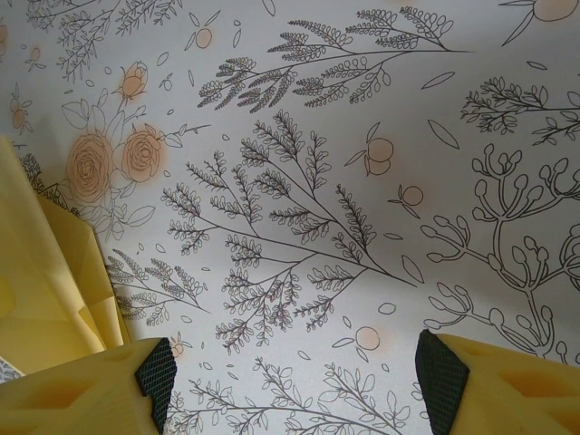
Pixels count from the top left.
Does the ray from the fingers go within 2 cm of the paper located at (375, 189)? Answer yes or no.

no

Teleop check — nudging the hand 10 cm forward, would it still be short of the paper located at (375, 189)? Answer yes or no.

no

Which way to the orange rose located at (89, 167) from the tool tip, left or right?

left

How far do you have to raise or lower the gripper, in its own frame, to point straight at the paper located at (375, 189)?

up: 2.6 cm

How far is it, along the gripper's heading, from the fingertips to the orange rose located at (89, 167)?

~12.2 cm

